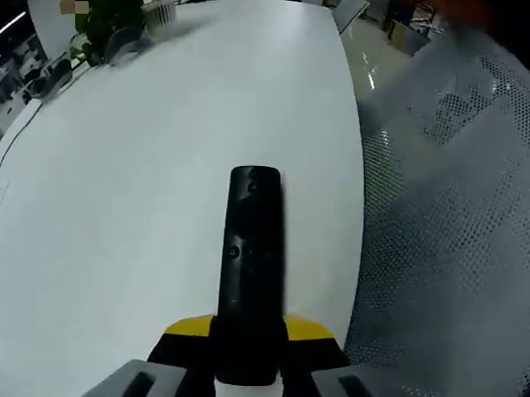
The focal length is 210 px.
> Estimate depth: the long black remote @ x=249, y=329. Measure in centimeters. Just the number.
10.1
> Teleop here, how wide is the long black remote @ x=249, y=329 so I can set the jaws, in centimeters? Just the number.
3.7
